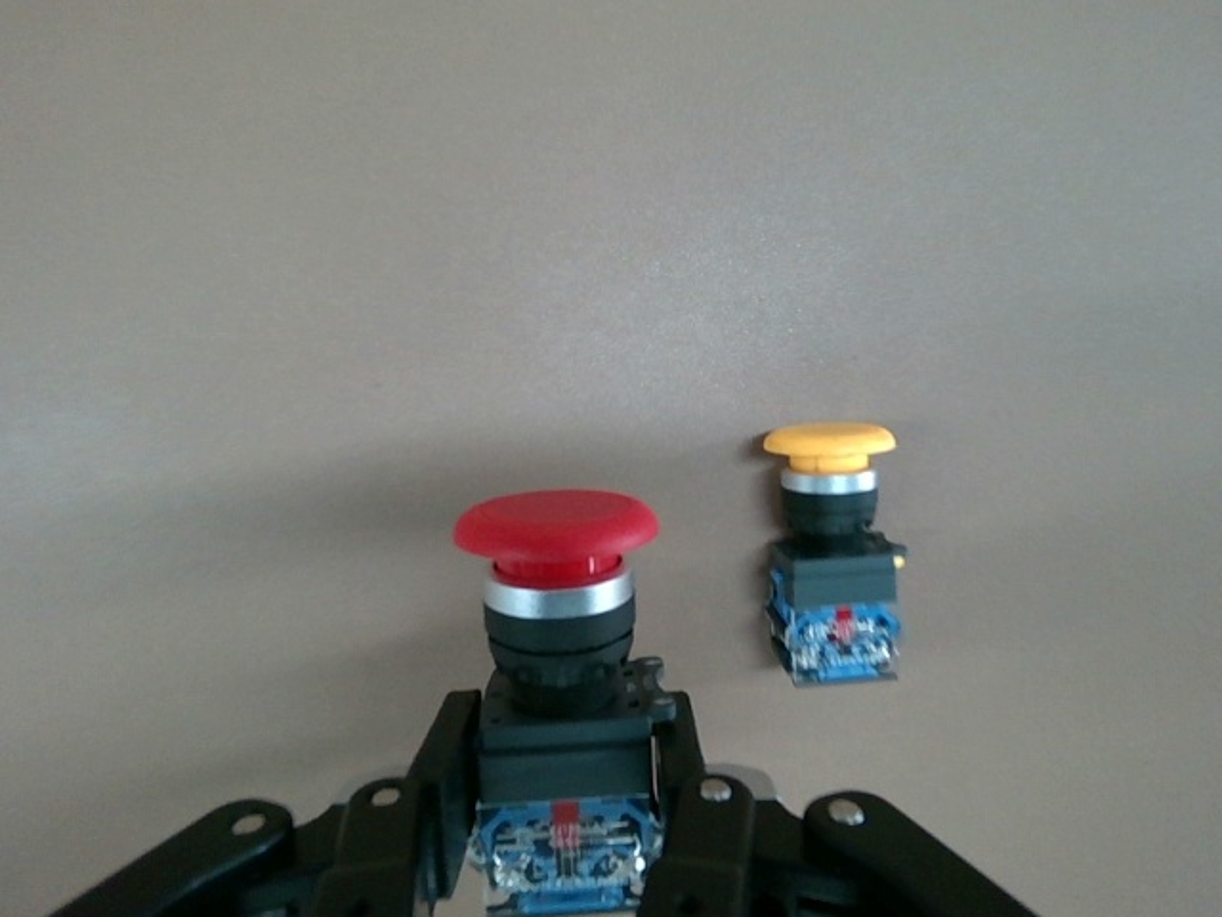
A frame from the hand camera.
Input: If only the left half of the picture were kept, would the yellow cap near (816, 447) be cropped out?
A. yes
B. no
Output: A. yes
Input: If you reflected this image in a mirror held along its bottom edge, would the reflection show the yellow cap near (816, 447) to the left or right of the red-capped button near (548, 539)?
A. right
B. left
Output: A. right
